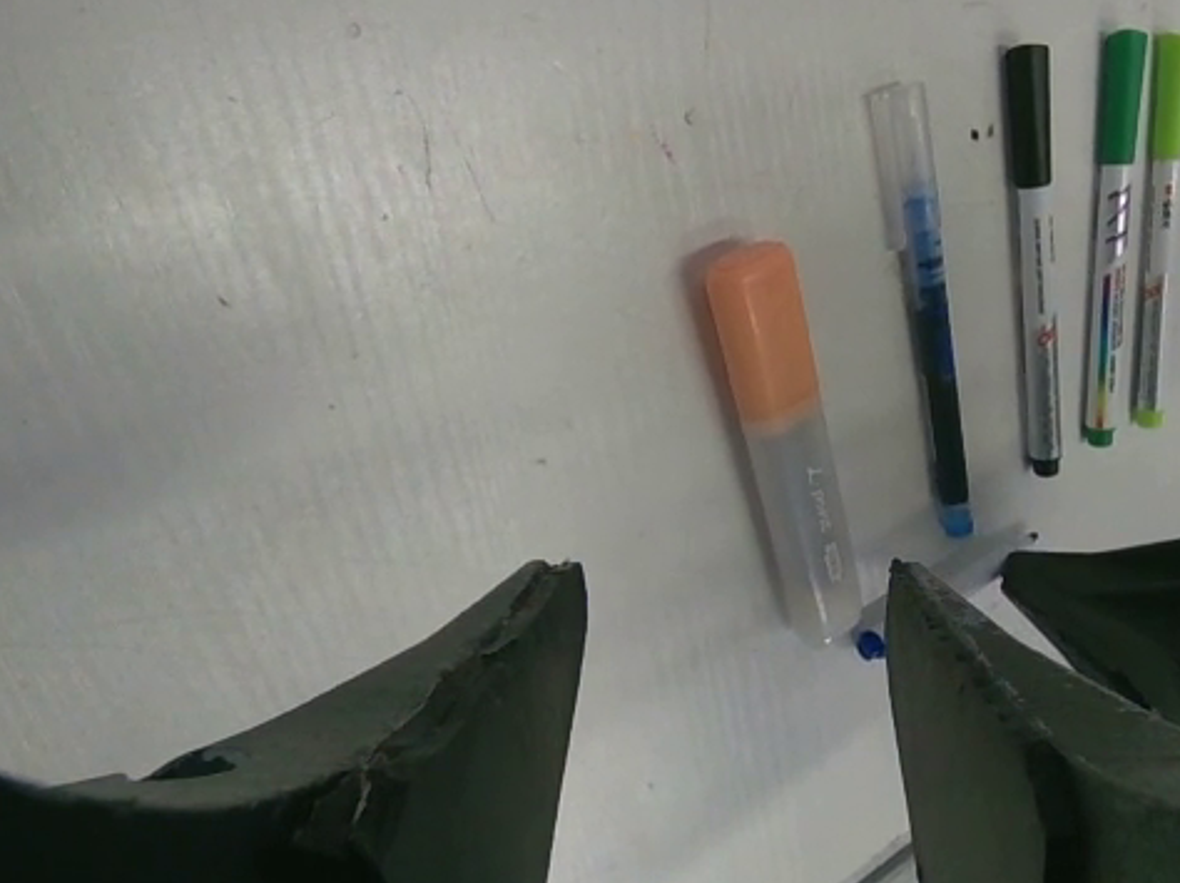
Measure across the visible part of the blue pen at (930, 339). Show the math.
Physical span ≈ 14.0 cm
Endpoints: (894, 84), (958, 535)
Span in the image = sqrt((958 - 894)^2 + (535 - 84)^2) = 456 px
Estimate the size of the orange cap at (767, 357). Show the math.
Physical span ≈ 4.5 cm
Endpoints: (744, 245), (780, 420)
Span in the image = sqrt((780 - 744)^2 + (420 - 245)^2) = 179 px
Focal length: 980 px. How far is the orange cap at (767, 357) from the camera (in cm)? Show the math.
Distance from the camera = focal length * physical span / span in the image = 980 * 4.5 / 179 = 24.6 cm
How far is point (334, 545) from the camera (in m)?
0.204
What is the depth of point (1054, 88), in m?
0.307
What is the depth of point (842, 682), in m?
0.310
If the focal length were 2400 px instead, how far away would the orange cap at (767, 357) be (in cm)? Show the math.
Distance from the camera = focal length * physical span / span in the image = 2400 * 4.5 / 179 = 60.3 cm
